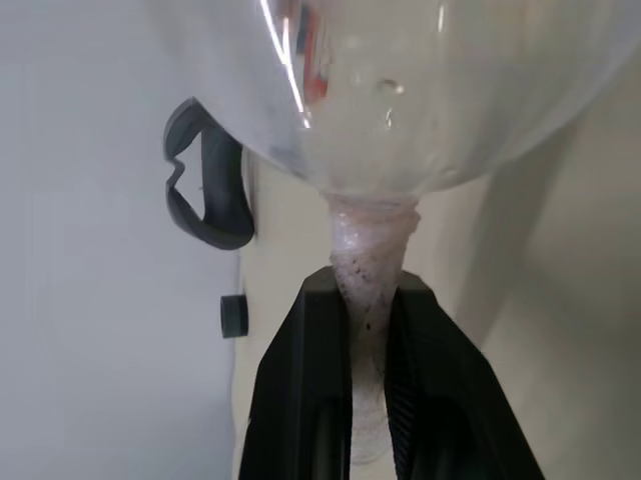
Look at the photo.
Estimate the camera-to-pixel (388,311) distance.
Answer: Roughly 7.5 cm.
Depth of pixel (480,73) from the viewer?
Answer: Roughly 7.3 cm.
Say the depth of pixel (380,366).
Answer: Roughly 7.7 cm.
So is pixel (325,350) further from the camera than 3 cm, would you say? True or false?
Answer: True.
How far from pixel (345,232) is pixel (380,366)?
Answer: Roughly 2.8 cm.
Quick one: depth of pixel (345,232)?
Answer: Roughly 7.0 cm.
